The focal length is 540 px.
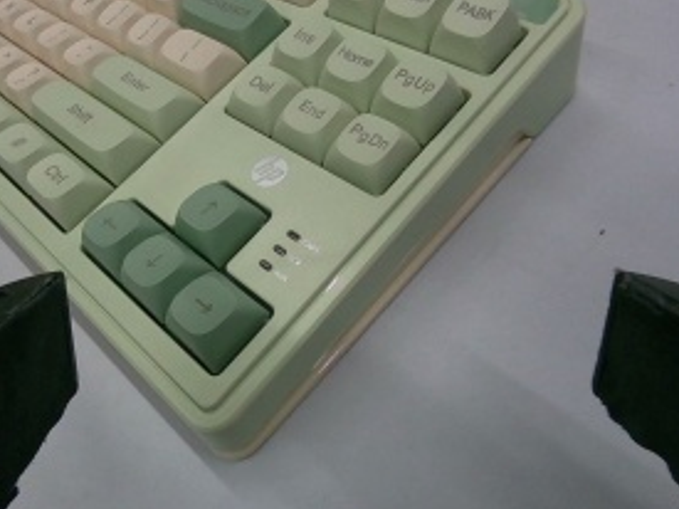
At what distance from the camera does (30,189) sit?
0.146 meters

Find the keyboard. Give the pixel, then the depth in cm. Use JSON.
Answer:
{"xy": [277, 179], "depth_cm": 13.8}

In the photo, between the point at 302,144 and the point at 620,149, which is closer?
the point at 302,144

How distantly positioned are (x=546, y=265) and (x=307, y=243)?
6.3cm

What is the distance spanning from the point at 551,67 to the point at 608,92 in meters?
0.035

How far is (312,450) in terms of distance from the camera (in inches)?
4.93

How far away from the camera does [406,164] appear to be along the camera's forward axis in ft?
0.441

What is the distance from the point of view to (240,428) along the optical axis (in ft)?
0.380

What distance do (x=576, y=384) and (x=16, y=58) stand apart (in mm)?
201

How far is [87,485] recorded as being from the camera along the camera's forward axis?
0.126 metres

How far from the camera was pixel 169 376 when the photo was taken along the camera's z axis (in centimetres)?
11.6

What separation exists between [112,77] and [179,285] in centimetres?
8.3

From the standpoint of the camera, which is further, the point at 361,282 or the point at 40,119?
the point at 40,119

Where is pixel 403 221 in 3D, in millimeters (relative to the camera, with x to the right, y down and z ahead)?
(15, -8, 129)

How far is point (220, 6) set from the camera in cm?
16.7

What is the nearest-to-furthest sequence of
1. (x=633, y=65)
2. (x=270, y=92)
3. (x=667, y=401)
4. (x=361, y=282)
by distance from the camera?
1. (x=667, y=401)
2. (x=361, y=282)
3. (x=270, y=92)
4. (x=633, y=65)

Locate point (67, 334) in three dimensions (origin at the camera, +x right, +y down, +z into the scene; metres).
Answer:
(-0.045, 0.013, 0.085)

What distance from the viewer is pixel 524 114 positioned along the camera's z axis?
15.3cm
